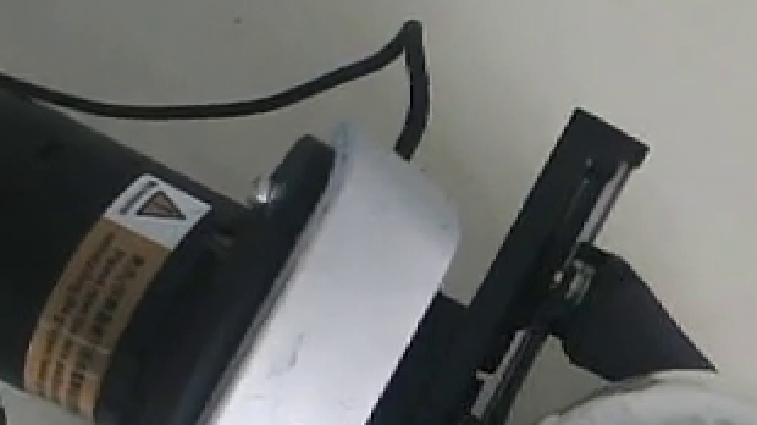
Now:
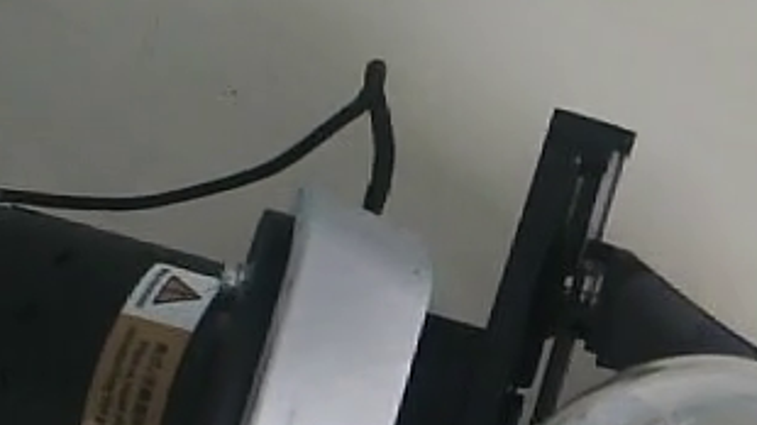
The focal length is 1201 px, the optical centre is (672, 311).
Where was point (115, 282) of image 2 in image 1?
[101, 184]
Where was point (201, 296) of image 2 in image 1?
[186, 217]
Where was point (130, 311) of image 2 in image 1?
[112, 217]
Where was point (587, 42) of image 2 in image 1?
[603, 50]
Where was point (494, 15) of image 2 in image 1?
[515, 5]
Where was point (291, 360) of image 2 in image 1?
[306, 288]
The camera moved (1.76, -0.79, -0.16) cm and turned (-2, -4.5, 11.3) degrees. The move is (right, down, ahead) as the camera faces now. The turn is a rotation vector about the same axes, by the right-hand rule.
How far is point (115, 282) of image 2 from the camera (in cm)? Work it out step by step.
Same point in image 1: (101, 184)
Lens distortion: small
Corrected for the turn = (101, 184) rotated by (2, 4.5, -11.3) degrees = (194, 249)
Disparity in x = 194 - 115 = 79 px
Pixels from centre = 194 - 672 = -478 px
Depth = (focal length * move right - pixels from centre * move ahead) / disparity = (1201 * 1.76 - (-478) * (-0.16)) / 79 = (2113.76 - 76.48) / 79 = 2037.28 / 79 = 25.8 cm
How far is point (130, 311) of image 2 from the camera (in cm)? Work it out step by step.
Same point in image 1: (112, 217)
Lens distortion: small
Corrected for the turn = (112, 217) rotated by (2, 4.5, -11.3) degrees = (210, 278)
Disparity in x = 210 - 130 = 80 px
Pixels from centre = 210 - 672 = -462 px
Depth = (focal length * move right - pixels from centre * move ahead) / disparity = (1201 * 1.76 - (-462) * (-0.16)) / 80 = (2113.76 - 73.92) / 80 = 2039.84 / 80 = 25.5 cm
